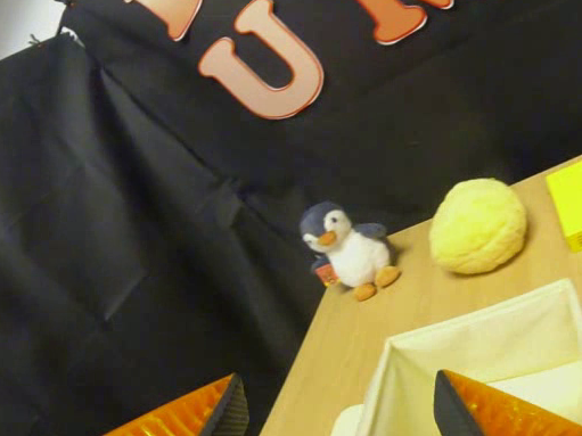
Taking the point at column 414, row 38 as the reference, how far behind it is the point at column 221, row 157 in depth? Roughly is fine.
Answer:
21 inches
Tell me which of the point at column 324, row 3 and the point at column 196, row 114 is more distant from the lens.
Answer:
The point at column 196, row 114
dist the point at column 324, row 3 to the point at column 414, row 38? Roughly is fine.
Answer:
8 inches
I want to know how far the point at column 457, row 60 is from the camera. Roughly is fine.
Answer:
25 inches
Could you figure out which of the point at column 288, row 311 and the point at column 74, row 338 is farther away?
Answer:
The point at column 288, row 311
